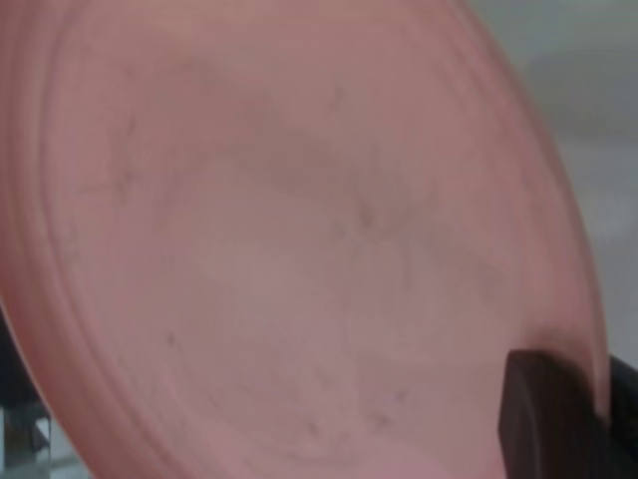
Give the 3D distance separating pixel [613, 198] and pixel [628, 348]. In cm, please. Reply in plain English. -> Estimated: 4.4 cm.
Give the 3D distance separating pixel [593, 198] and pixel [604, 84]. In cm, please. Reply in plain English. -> Estimated: 3.3 cm.
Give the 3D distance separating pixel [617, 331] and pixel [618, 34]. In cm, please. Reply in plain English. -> Estimated: 8.5 cm.
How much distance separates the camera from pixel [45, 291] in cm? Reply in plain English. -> Depth: 23.3 cm.
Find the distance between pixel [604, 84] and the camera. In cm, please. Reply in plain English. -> That's 17.6 cm.
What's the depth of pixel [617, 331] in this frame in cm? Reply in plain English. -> Close to 17.9 cm.
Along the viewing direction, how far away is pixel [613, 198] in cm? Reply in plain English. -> About 17.7 cm.
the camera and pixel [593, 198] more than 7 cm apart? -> Yes.
